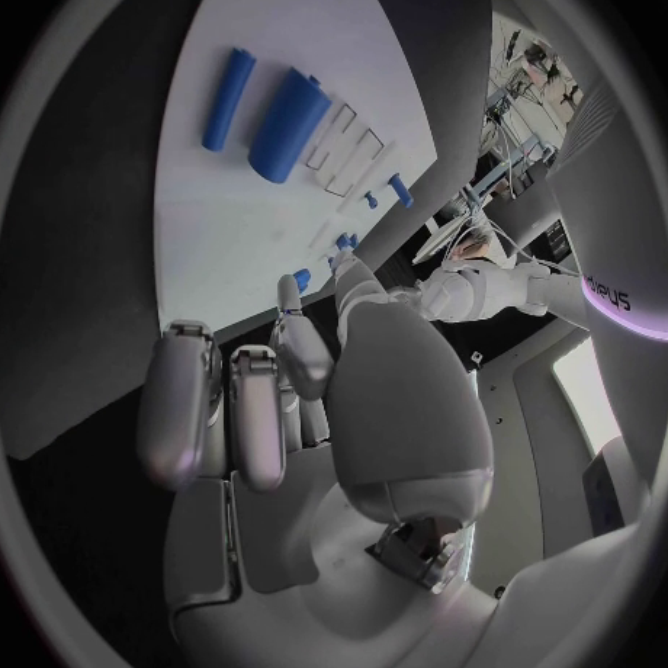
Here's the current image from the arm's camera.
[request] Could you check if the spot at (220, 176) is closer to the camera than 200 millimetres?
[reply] yes
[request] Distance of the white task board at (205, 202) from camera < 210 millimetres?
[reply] yes
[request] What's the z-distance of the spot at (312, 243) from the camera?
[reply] 293 millimetres
